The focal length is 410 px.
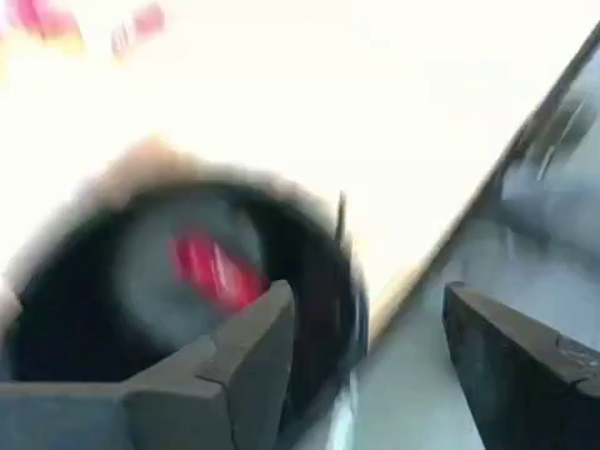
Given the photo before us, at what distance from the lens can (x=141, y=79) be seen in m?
0.31

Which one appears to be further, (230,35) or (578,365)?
(230,35)

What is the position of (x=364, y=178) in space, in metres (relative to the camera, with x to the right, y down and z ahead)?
(0.060, -0.043, 0.371)

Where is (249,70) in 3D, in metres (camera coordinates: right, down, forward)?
(-0.040, -0.124, 0.329)

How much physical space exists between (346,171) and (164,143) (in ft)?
0.50

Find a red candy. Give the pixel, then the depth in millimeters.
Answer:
(216, 270), 270 millimeters

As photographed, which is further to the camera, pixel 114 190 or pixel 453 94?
pixel 453 94

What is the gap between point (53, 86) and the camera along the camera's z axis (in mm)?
295

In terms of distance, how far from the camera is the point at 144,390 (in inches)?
1.54

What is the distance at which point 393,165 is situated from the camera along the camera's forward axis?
14.81 inches

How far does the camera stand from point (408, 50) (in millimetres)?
364

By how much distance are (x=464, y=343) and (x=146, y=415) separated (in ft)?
0.23

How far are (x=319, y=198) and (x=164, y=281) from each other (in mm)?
151

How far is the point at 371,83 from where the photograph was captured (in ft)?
1.18

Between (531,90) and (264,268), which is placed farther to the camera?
(531,90)

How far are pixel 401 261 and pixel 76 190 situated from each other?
283mm

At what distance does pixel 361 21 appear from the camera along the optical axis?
0.35 m

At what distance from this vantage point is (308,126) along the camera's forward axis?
34.9 centimetres
